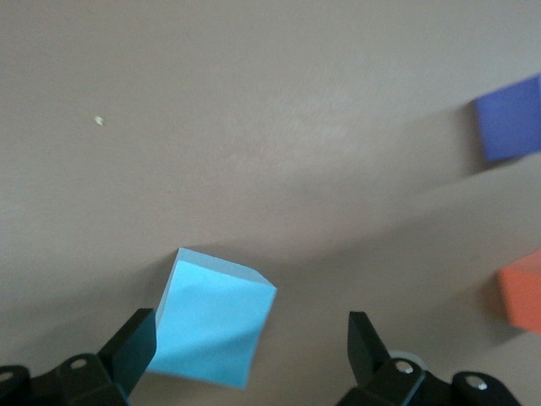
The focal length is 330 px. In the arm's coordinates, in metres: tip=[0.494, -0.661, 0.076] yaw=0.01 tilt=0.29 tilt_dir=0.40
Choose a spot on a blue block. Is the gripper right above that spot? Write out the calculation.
Blue block: at (211, 326)
Going straight down, the gripper lands at: (244, 316)
Error right in the image ≈ -0.018 m
Error up in the image ≈ -0.004 m
Image right, in the arm's axes = (cos(yaw), sin(yaw)) = (cos(0.01), sin(0.01)) = (1.000, 0.010)
Image up, in the arm's axes = (-sin(yaw), cos(yaw)) = (-0.010, 1.000)
Move = error right · image right + error up · image up = -0.018 · (1.000, 0.010) + (-0.004) · (-0.010, 1.000) = (-0.018, -0.004) m
Goal = tip + move = (0.494, -0.661) + (-0.018, -0.004) = (0.476, -0.665) m
Length of the move = √((-0.018)² + (-0.004)²) = 0.018 m
Lined up (within 0.02 m)? 0.018 < 0.02, so yes
